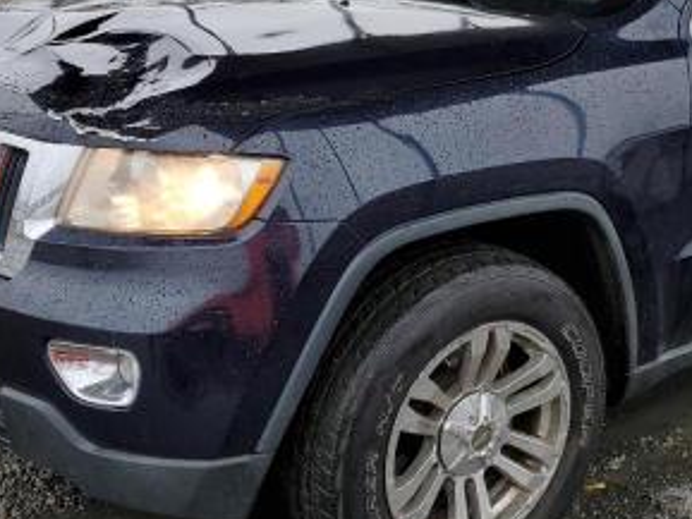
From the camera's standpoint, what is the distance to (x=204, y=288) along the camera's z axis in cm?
234

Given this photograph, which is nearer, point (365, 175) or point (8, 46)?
point (365, 175)

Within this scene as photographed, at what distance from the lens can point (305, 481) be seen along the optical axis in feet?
8.43

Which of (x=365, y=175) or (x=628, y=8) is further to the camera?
(x=628, y=8)

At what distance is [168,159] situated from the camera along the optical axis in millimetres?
2369

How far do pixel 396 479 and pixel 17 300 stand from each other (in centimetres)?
90

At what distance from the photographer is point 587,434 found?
2919mm

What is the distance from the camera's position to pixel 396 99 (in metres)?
2.50

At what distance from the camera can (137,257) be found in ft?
7.74

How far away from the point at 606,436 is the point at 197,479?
5.58 ft

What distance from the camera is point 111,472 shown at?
2475 millimetres

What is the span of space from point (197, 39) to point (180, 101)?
306 mm

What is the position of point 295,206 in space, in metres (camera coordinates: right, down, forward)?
(-0.10, -0.10, 2.37)

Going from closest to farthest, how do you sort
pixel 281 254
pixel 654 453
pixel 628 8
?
1. pixel 281 254
2. pixel 628 8
3. pixel 654 453

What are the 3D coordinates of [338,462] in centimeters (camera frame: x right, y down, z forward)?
(-1, 42, 252)

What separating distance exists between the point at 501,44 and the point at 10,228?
113cm

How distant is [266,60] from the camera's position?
250 cm

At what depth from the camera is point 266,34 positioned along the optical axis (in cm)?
268

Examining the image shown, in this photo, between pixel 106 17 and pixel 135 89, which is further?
pixel 106 17

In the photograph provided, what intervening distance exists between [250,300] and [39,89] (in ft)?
2.27

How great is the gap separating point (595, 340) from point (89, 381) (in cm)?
118

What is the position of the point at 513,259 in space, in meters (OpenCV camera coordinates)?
(0.39, 0.00, 2.73)

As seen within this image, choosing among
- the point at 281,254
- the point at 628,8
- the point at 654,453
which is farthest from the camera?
the point at 654,453
